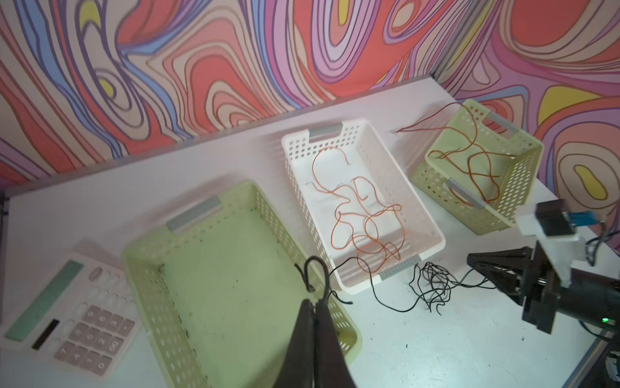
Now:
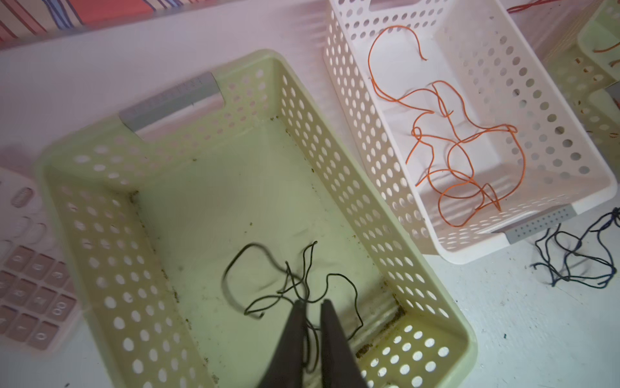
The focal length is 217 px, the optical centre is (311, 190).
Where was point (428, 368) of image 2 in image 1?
hidden
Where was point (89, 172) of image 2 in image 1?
[143, 256]
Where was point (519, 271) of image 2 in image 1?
[414, 300]
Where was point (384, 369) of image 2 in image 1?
hidden
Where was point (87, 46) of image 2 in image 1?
[133, 170]
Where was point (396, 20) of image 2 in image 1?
[327, 145]
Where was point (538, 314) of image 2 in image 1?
[428, 329]
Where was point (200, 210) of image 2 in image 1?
[204, 274]
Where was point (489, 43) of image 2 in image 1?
[380, 158]
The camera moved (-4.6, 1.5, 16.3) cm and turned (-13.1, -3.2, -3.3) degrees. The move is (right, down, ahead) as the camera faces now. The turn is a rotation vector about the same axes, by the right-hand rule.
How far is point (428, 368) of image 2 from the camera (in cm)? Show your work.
Match in image 1: hidden, so can't triangulate
Depth ≈ 16.3 cm
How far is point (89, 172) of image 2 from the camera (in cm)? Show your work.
Match in image 1: (143, 256)
Lens distortion: small
With the camera's turn undone = (143, 256) rotated by (13.1, 3.2, 3.3) degrees = (165, 194)
Disparity in x = 165 − 89 = 76 px
Pixels from centre = 165 − 311 = -146 px
Depth = (focal length × move right − pixels from centre × move ahead) / disparity = (217 × (-4.6) − (-146) × 16.3) / 76 = (-998.2 − (-2379.8)) / 76 = 1381.6 / 76 = 18.2 cm
